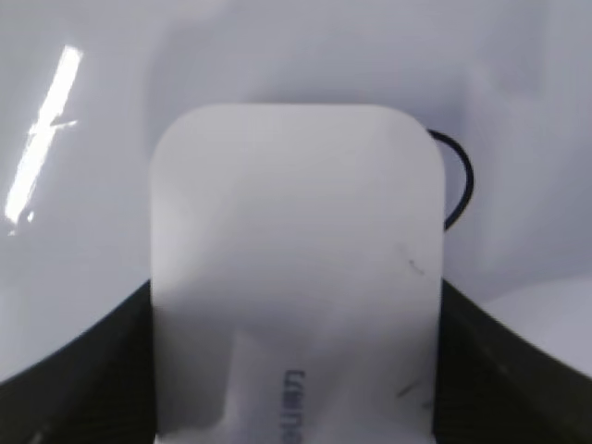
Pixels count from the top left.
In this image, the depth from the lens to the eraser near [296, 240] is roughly 10 cm.
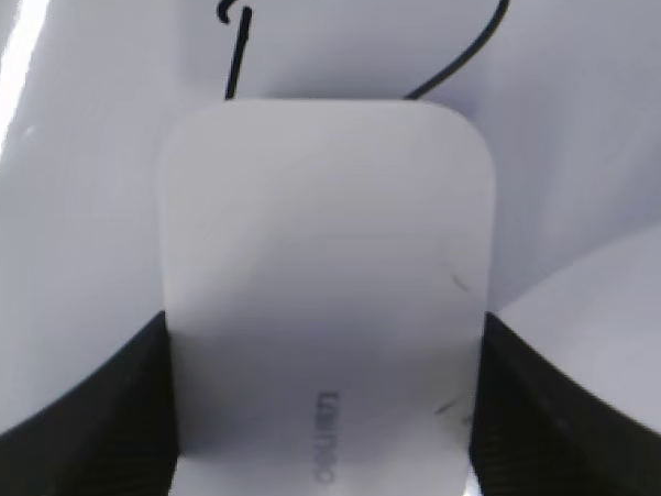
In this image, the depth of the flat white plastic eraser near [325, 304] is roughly 10 cm.
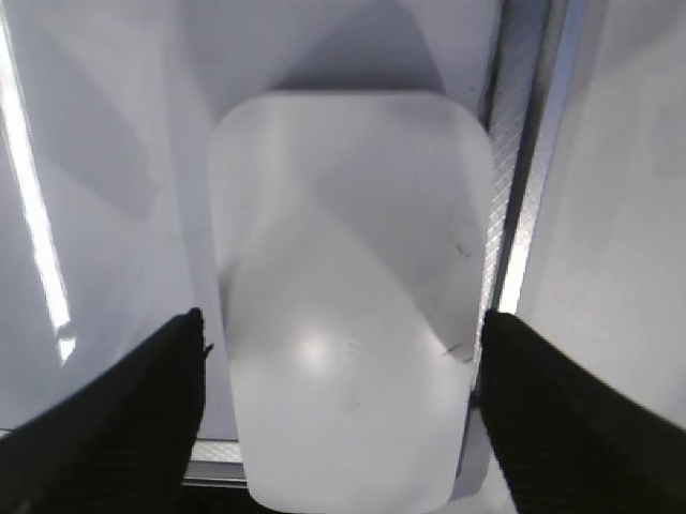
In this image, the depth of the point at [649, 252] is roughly 17 cm.
